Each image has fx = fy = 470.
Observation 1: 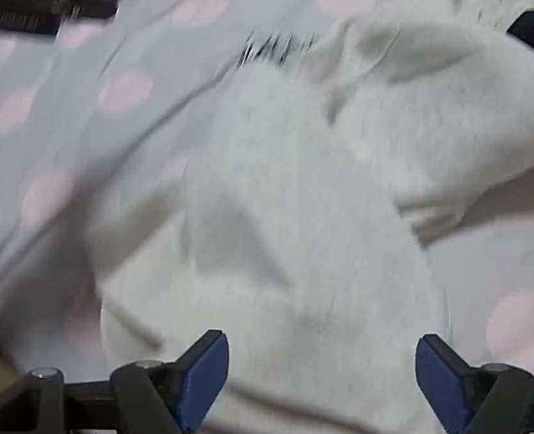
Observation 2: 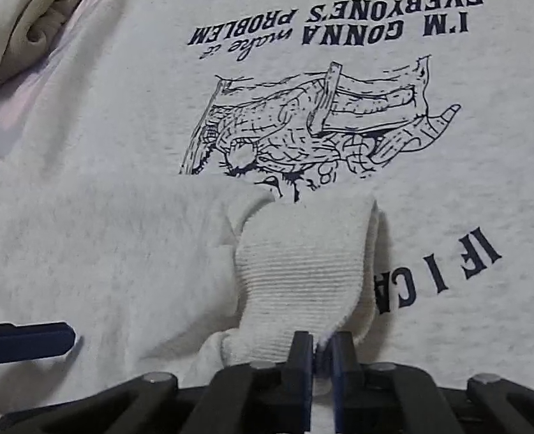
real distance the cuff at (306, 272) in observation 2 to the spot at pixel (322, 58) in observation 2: 15 cm
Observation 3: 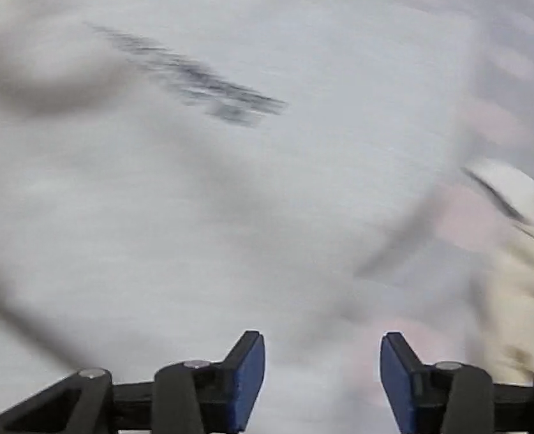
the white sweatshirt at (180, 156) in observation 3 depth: 38 cm
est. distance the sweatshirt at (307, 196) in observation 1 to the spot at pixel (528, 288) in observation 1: 20 cm
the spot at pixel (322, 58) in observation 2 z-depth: 27 cm
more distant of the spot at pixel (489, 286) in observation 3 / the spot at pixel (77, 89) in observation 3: the spot at pixel (77, 89) in observation 3
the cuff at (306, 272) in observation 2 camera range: 18 cm
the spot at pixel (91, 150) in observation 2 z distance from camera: 33 cm
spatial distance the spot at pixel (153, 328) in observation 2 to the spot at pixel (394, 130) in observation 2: 15 cm
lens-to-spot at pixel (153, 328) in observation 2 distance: 22 cm
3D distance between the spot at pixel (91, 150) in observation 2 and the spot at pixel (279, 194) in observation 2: 17 cm
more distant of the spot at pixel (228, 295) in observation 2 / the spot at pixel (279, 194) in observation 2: the spot at pixel (279, 194) in observation 2
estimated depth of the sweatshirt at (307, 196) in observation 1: 33 cm
